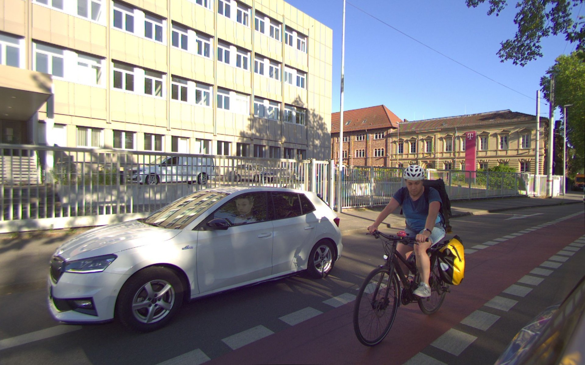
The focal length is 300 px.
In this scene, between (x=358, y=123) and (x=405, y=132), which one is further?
(x=358, y=123)

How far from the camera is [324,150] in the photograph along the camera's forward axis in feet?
140

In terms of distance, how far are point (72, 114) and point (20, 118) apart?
9.47 ft

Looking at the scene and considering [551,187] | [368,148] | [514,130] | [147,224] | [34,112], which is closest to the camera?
[147,224]

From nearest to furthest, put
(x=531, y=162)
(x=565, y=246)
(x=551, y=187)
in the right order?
(x=565, y=246) < (x=551, y=187) < (x=531, y=162)

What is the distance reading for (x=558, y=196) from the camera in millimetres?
24827

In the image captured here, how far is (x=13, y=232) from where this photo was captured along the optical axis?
21.7ft

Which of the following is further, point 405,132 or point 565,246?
point 405,132

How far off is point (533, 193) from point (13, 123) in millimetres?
39658

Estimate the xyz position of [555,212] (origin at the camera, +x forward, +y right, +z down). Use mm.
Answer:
(14492, 12788, 1529)

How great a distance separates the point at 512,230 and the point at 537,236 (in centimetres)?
99

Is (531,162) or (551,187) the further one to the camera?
(531,162)

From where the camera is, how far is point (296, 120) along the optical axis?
3877 centimetres

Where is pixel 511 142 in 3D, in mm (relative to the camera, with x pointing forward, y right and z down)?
(47515, 35002, -5516)

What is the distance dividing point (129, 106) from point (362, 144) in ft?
167

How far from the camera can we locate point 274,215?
505 centimetres

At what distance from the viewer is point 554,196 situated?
24795 mm

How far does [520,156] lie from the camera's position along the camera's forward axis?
4673 centimetres

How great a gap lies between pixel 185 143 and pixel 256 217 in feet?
85.9

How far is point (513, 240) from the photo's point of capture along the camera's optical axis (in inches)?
292

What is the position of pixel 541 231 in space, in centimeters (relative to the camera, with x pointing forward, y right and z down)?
(869, 726, 145)

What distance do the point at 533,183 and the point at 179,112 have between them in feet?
103

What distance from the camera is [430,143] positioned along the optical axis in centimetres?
5640
